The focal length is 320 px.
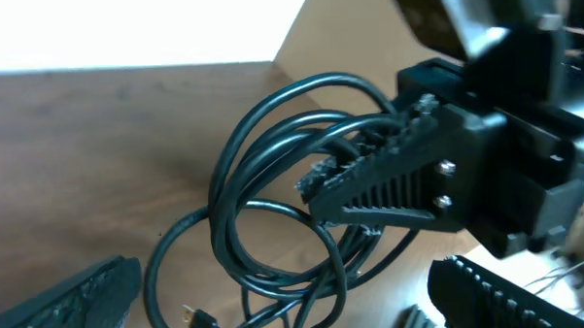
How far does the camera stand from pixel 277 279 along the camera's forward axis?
180 mm

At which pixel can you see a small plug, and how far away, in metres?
[203,321], 0.193 metres

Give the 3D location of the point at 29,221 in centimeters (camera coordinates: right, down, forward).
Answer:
(-32.1, 7.1, 37.8)

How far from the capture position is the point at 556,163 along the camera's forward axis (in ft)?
0.387

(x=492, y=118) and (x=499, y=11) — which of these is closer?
(x=499, y=11)

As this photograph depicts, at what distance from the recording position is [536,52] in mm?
122

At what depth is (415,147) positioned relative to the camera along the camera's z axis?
13.6 cm

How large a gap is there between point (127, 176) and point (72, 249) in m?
0.139

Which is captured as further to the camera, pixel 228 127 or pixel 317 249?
pixel 228 127

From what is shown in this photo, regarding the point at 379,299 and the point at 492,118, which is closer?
the point at 492,118

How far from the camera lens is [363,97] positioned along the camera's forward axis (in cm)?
90.4

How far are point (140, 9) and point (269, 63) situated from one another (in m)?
0.480

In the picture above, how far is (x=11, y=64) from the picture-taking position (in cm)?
50.9

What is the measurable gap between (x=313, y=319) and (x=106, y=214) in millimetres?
337

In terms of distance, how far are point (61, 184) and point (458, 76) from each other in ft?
1.602

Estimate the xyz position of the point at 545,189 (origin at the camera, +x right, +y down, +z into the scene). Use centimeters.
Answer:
(9.6, 1.0, 12.0)

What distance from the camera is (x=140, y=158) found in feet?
1.716

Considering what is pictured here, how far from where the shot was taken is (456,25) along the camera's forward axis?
0.388 feet
